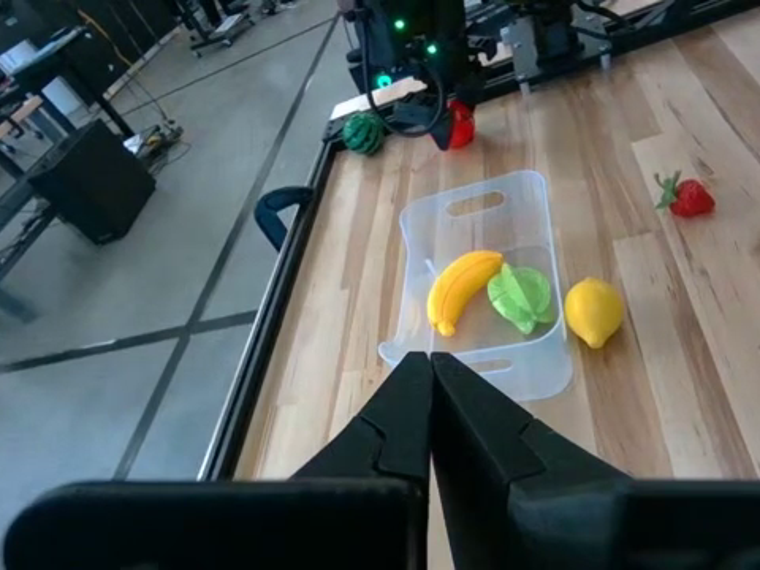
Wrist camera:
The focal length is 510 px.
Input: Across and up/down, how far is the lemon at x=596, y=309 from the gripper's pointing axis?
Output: It's 14.7 cm to the right and 9.3 cm down in the gripper's frame.
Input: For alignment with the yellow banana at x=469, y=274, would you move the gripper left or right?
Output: Easy: right.
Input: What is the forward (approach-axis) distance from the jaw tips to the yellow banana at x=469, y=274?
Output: It's 34.5 cm.
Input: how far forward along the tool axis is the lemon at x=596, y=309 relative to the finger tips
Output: I'd say 26.9 cm.
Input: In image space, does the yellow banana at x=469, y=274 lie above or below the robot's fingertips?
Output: In the picture, the yellow banana at x=469, y=274 is above the robot's fingertips.
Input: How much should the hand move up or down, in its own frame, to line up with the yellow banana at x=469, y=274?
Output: Go 9.1 cm down.
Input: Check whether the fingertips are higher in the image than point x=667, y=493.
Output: Yes.
